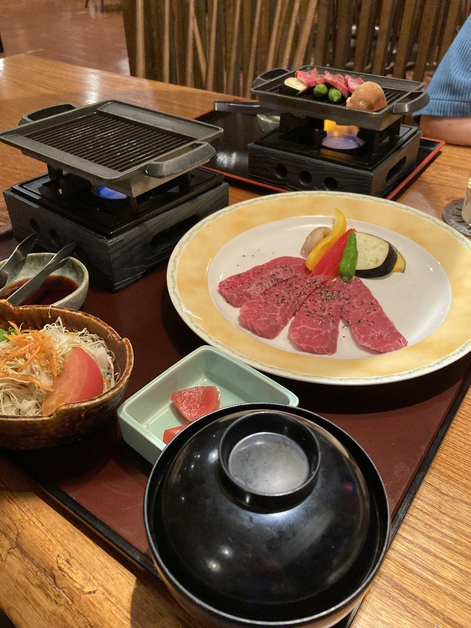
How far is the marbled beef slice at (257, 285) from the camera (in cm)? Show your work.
Opposite edges: (222, 298), (302, 258)
True size ≈ 8.6 cm
Size in the image = √((302 − 222)² + (298 − 258)²) = 89 px
Focal length ≈ 510 px
Distance = focal length × true size ÷ size in the image = 510 × 8.6 ÷ 89 = 49.3 cm
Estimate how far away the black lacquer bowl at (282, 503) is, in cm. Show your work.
Opposite edges: (143, 515), (390, 515)
True size ≈ 9.6 cm
Size in the image = 390 − 143 = 247 px
Distance = focal length × true size ÷ size in the image = 510 × 9.6 ÷ 247 = 19.8 cm
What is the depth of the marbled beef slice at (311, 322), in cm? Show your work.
Opposite edges: (327, 282), (327, 355)
True size ≈ 6.3 cm
Size in the image = 355 − 282 = 73 px
Distance = focal length × true size ÷ size in the image = 510 × 6.3 ÷ 73 = 44.0 cm
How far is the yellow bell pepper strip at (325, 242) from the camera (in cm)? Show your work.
Opposite edges: (343, 214), (309, 271)
True size ≈ 6.8 cm
Size in the image = √((343 − 309)² + (271 − 214)²) = 66 px
Distance = focal length × true size ÷ size in the image = 510 × 6.8 ÷ 66 = 52.5 cm
